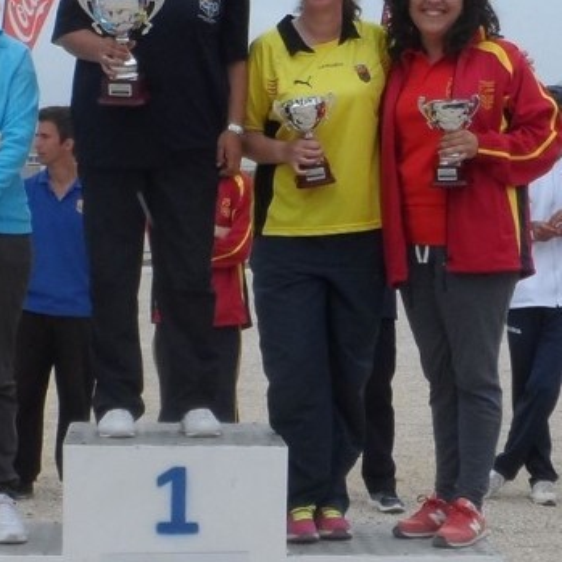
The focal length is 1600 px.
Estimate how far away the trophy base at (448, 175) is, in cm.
468.4
